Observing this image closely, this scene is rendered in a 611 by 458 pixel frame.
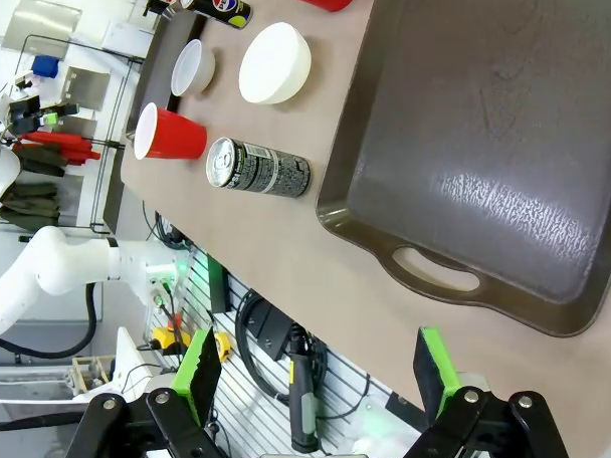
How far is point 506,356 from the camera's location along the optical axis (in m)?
0.256

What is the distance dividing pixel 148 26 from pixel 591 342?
4.140 m

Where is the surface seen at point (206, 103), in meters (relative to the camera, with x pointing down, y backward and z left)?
(-0.233, -0.636, 0.184)

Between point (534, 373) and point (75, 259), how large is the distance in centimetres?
91.9

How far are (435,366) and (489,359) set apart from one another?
0.199 meters

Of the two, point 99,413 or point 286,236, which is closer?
point 99,413

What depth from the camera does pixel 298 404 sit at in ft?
1.821

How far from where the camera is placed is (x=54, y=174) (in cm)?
302.5

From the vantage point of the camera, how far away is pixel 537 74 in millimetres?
245

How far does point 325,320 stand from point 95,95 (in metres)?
3.763

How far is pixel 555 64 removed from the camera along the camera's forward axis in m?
0.233

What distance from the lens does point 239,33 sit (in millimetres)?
585

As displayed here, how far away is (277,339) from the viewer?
647 millimetres

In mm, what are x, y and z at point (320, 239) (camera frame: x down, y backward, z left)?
(12, -413, -16)

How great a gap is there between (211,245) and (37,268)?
514 millimetres

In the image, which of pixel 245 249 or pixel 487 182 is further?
pixel 245 249

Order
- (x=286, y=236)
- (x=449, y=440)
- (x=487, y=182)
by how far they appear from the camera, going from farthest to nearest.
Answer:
(x=286, y=236) → (x=487, y=182) → (x=449, y=440)

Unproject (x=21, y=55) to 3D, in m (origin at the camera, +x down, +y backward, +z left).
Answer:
(-1.647, -2.415, 2.700)

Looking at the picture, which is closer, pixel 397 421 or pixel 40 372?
pixel 397 421

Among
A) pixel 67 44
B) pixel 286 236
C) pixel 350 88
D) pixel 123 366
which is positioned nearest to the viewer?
pixel 350 88

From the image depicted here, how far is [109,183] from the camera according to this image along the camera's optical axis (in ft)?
11.708

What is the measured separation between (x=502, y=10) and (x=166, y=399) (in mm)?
382

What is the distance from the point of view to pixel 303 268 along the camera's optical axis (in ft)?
1.402
